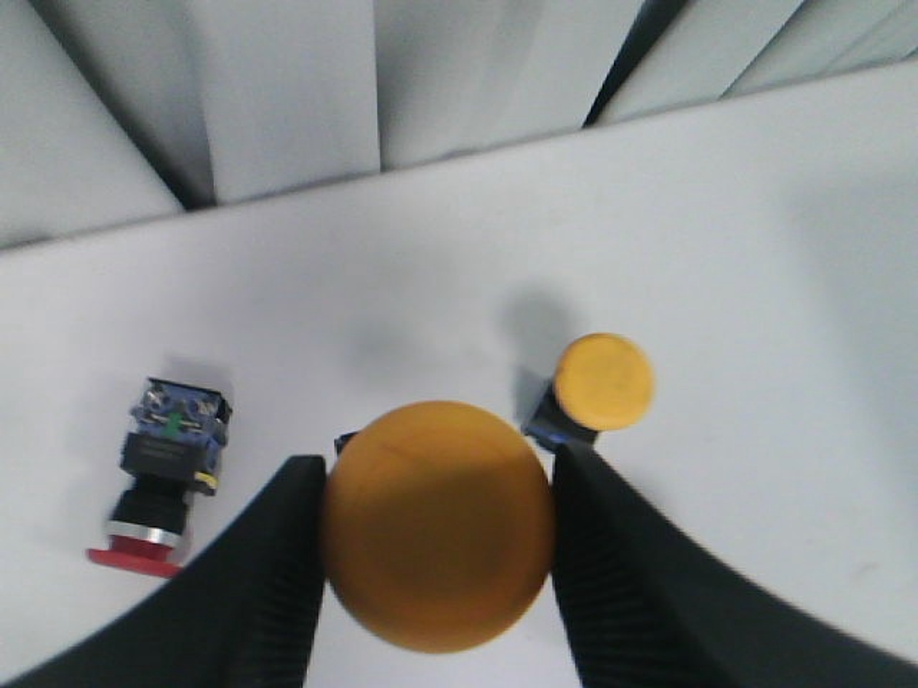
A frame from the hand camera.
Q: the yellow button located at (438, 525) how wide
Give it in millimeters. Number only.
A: 35
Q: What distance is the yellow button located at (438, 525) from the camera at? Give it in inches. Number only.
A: 4.1
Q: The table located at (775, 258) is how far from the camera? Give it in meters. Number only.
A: 0.386
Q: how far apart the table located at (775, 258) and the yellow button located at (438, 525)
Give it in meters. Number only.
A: 0.337
